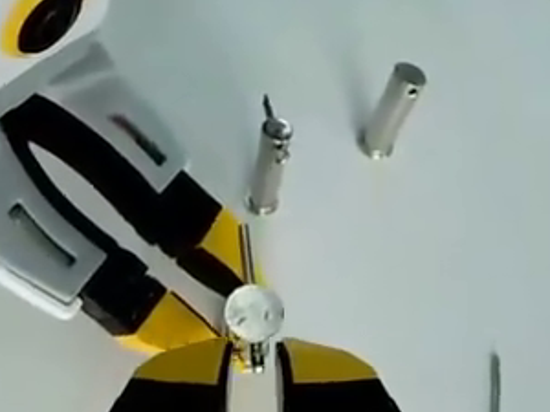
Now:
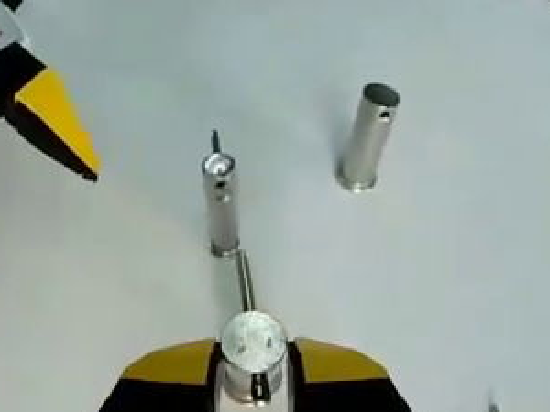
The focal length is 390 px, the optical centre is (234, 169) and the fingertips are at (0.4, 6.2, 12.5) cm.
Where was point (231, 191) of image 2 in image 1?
[286, 153]
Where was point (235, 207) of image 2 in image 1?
[283, 168]
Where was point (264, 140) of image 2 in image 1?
[292, 105]
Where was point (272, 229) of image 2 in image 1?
[299, 190]
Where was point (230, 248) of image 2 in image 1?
[267, 205]
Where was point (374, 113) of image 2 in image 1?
[402, 90]
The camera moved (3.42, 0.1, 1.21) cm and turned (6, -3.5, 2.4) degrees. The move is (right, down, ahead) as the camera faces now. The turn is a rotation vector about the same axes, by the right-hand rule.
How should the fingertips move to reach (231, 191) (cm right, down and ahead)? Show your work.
Match in image 1: (286, 153)
Lens distortion: small
Corrected for the turn = (286, 153) rotated by (-6, 3.5, -2.4) degrees = (311, 191)
Parallax in x = 311 - 231 = 80 px
Pixels from centre = 311 - 234 = 77 px
Depth = (focal length * move right - pixels from centre * move ahead) / parallax = (390 * 3.42 - 77 * 1.21) / 80 = (1333.8 - 93.17) / 80 = 1240.63 / 80 = 15.5 cm
Right of the camera = (x - centre x) * depth / focal length = (231 - 234) * 15.5 / 390 = -0.1 cm
Down from the camera = (y - centre y) * depth / focal length = (191 - 169) * 15.5 / 390 = 0.9 cm
From the fingertips = (right, down, depth) - fingertips = (-0.1, 0.9, 15.5) - (0.4, 6.2, 12.5) = (-0.5, -5.3, 3.0) cm
Would the fingertips close on that exact spot? no
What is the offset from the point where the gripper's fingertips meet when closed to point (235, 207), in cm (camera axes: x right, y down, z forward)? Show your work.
Match in image 1: (283, 168)
Lens distortion: small
Corrected for the turn = (283, 168) rotated by (-6, 3.5, -2.4) degrees = (309, 207)
Parallax in x = 309 - 235 = 74 px
Pixels from centre = 309 - 234 = 75 px
Depth = (focal length * move right - pixels from centre * move ahead) / parallax = (390 * 3.42 - 75 * 1.21) / 74 = (1333.8 - 90.75) / 74 = 1243.05 / 74 = 16.8 cm
Right of the camera = (x - centre x) * depth / focal length = (235 - 234) * 16.8 / 390 = 0.0 cm
Down from the camera = (y - centre y) * depth / focal length = (207 - 169) * 16.8 / 390 = 1.6 cm
From the fingertips = (right, down, depth) - fingertips = (0.0, 1.6, 16.8) - (0.4, 6.2, 12.5) = (-0.4, -4.6, 4.3) cm
Would the fingertips close on that exact spot? no
